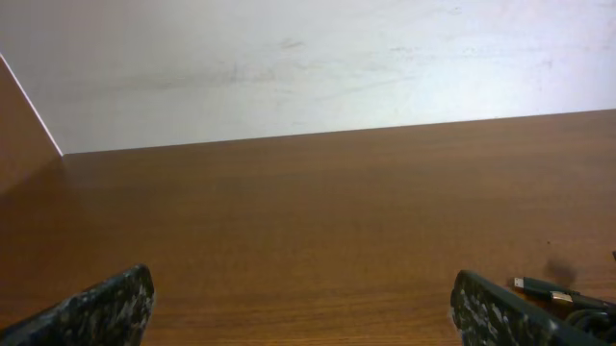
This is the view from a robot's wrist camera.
Is the gap between the camera and pixel (413, 207) smaller than 800mm? Reply YES or NO. YES.
How far does pixel (306, 25) lie from the point of view of this shot? Answer in a sentence. The distance between the camera and pixel (306, 25) comes out to 532mm.
Which is more close to camera, pixel (118, 199) or the white wall @ (289, 67)? Answer in a sentence. Of pixel (118, 199) and the white wall @ (289, 67), the one in front from the camera's view is pixel (118, 199).
Does pixel (345, 234) lie farther from the camera than pixel (17, 163)? Reply YES or NO. NO.
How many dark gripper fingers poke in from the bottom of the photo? Two
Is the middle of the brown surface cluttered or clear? The middle of the brown surface is clear.
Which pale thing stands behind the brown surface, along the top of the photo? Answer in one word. Wall
